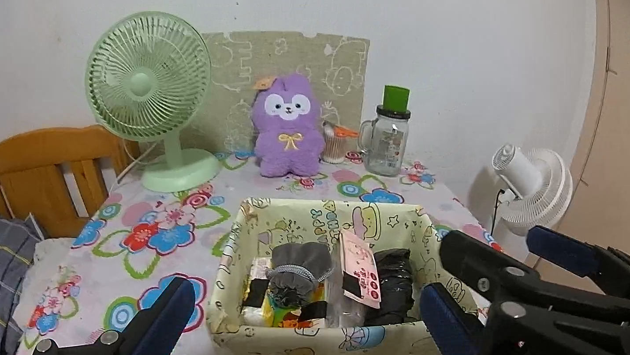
With the wrist camera held in place, toward which side should the green fan be moved to centre it horizontally in the image?
A: left
B: right
Answer: B: right
Which horizontal direction does the purple plush toy take toward the green fan in this image, right or left?
A: left
B: right
Answer: A: left
Depth from the camera, the purple plush toy as reference: is the green fan closer or farther?
A: farther
B: closer
Answer: B: closer
If the robot picked up the purple plush toy and carried it over to the pale yellow cartoon-print box near (252,353), would it move up or down in the image?
A: up
B: down
Answer: B: down
In the image, to move the pale yellow cartoon-print box near (252,353) to the green fan, is the direction down or up?
A: up
B: down
Answer: A: up
At a 7 cm opening, is the grey pouch narrow enough for the gripper fingers?
A: No
B: Yes
Answer: B: Yes
Which side of the image would the grey pouch move toward on its way to the green fan, the left or the right?
A: right
B: left
Answer: B: left
Is the width of the purple plush toy too great for fingers that open to 7 cm?
A: No
B: Yes
Answer: B: Yes
